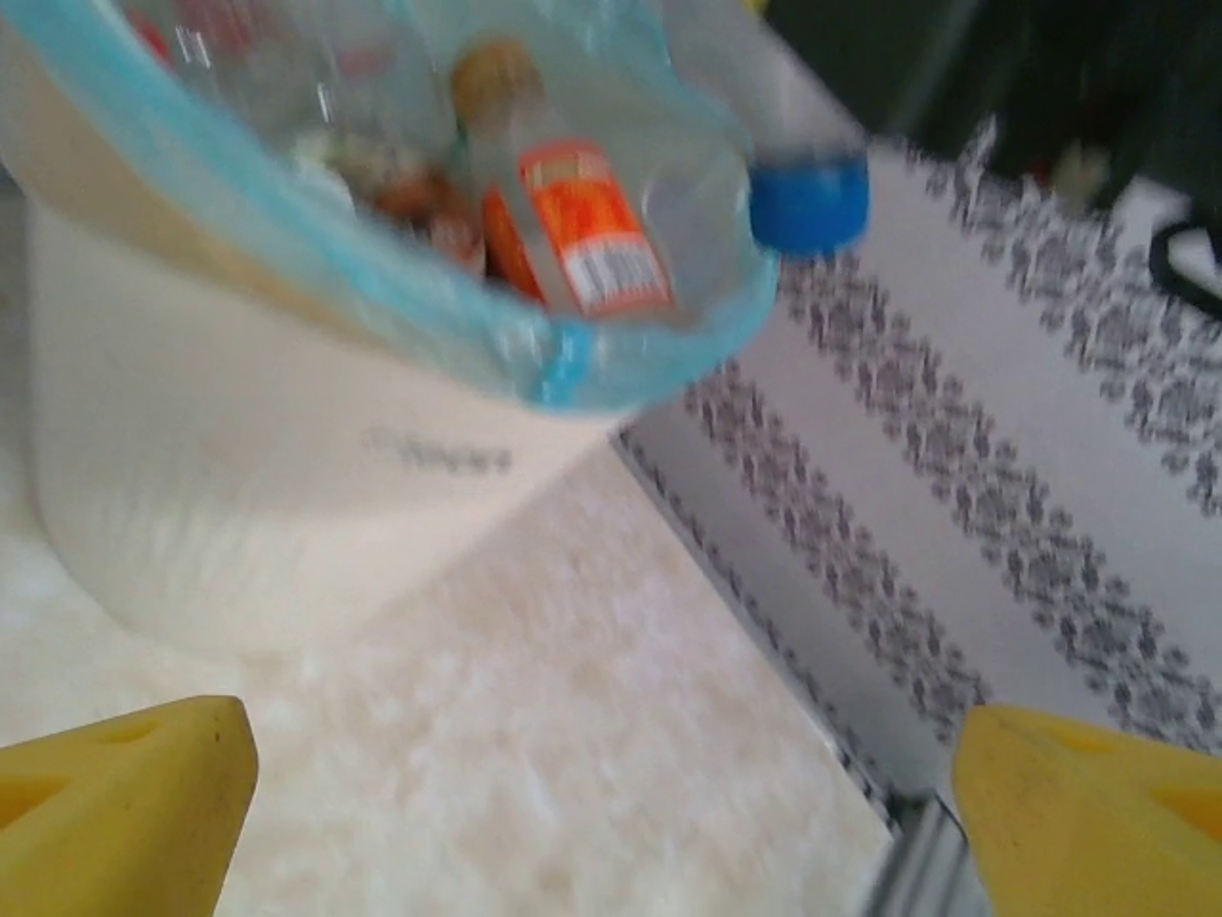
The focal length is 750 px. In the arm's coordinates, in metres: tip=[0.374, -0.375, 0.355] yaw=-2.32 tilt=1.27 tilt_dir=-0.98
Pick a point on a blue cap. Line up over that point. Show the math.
Blue cap: at (808, 205)
Going straight down, the gripper lands: below the picture
Error right in the picture ≈ 0.044 m
Error up in the picture ≈ 0.139 m
Picture right, in the arm's axes = (cos(yaw), sin(yaw)) = (cos(-2.32), sin(-2.32)) = (-0.681, -0.732)
Picture up, in the arm's axes = (-sin(yaw), cos(yaw)) = (0.732, -0.681)
Move = error right * picture right + error up * picture up = 0.044 * (-0.681, -0.732) + 0.139 * (0.732, -0.681) = (0.072, -0.127) m
Goal = tip + move = (0.374, -0.375) + (0.072, -0.127) = (0.446, -0.502) m
Length of the move = sqrt(0.072^2 + (-0.127)^2) = 0.146 m
Lined up to begin with (within 0.02 m)? 0.146 >= 0.02, so no
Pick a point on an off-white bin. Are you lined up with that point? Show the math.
Off-white bin: at (252, 478)
Going straight down, the gripper lands: below the picture
Error right in the picture ≈ -0.041 m
Error up in the picture ≈ 0.122 m
Picture right, in the arm's axes = (cos(yaw), sin(yaw)) = (cos(-2.32), sin(-2.32)) = (-0.681, -0.732)
Picture up, in the arm's axes = (-sin(yaw), cos(yaw)) = (0.732, -0.681)
Move = error right * picture right + error up * picture up = -0.041 * (-0.681, -0.732) + 0.122 * (0.732, -0.681) = (0.117, -0.053) m
Goal = tip + move = (0.374, -0.375) + (0.117, -0.053) = (0.491, -0.428) m
Length of the move = sqrt(0.117^2 + (-0.053)^2) = 0.128 m
Lined up (within 0.02 m)? 0.128 >= 0.02, so no
